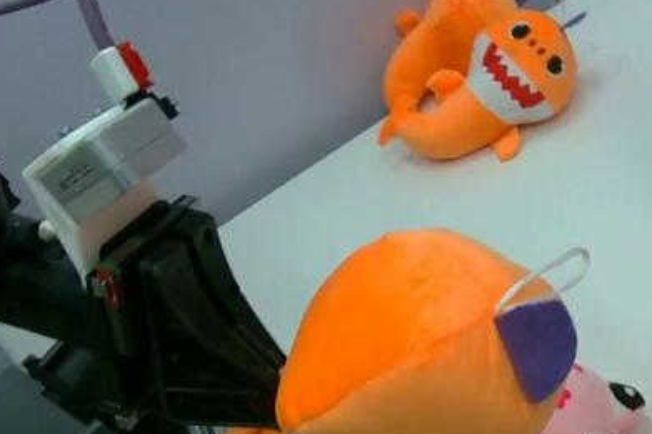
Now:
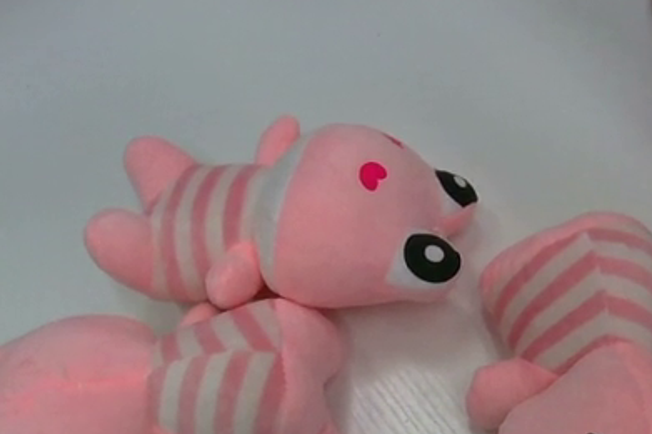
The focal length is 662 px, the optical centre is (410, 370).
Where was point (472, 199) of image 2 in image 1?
[640, 403]
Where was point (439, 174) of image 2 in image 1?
[612, 386]
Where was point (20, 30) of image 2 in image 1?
[305, 284]
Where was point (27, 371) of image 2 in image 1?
out of view
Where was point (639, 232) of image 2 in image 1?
out of view
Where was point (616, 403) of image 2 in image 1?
out of view
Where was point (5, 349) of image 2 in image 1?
out of view
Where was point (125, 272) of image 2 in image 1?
out of view
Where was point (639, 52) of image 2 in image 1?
out of view
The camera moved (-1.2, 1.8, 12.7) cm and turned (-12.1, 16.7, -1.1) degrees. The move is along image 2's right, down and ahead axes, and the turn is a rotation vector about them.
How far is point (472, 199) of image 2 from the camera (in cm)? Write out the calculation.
Match in image 1: (640, 403)
Lens distortion: small
Corrected for the turn = (640, 403) rotated by (12.1, -16.7, 1.1) degrees = (440, 266)
Parallax in y = 266 − 199 = 67 px
Pixels from centre = 266 − 370 = -104 px
Depth = (focal length × move down − pixels from centre × move ahead) / parallax = (662 × 1.8 − (-104) × 12.7) / 67 = (1191.6 − (-1320.8)) / 67 = 2512.4 / 67 = 37.5 cm
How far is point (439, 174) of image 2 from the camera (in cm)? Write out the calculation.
Match in image 1: (612, 386)
Lens distortion: small
Corrected for the turn = (612, 386) rotated by (12.1, -16.7, 1.1) degrees = (415, 248)
Parallax in y = 248 − 174 = 74 px
Pixels from centre = 248 − 370 = -122 px
Depth = (focal length × move down − pixels from centre × move ahead) / parallax = (662 × 1.8 − (-122) × 12.7) / 74 = (1191.6 − (-1549.4)) / 74 = 2741 / 74 = 37.0 cm
